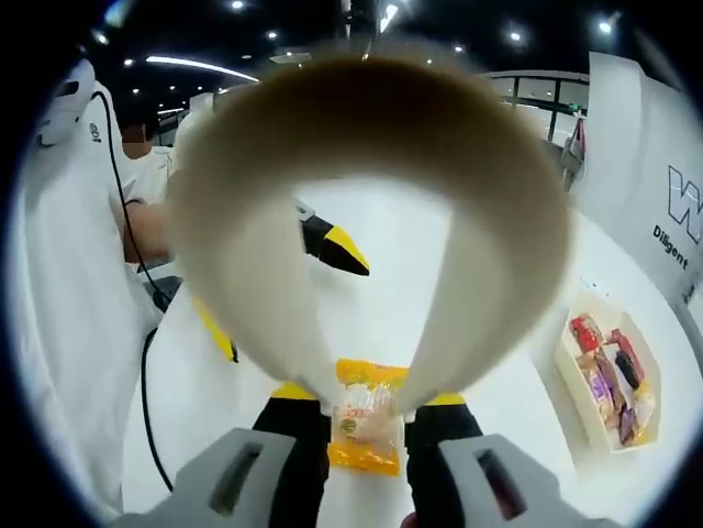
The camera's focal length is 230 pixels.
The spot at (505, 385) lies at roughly 14 cm from the camera.
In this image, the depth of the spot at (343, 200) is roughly 38 cm.
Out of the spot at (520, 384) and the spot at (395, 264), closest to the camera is the spot at (520, 384).
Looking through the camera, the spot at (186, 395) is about 11 cm away.
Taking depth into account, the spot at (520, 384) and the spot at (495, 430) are 5 cm apart.
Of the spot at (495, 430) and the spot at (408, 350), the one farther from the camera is the spot at (408, 350).
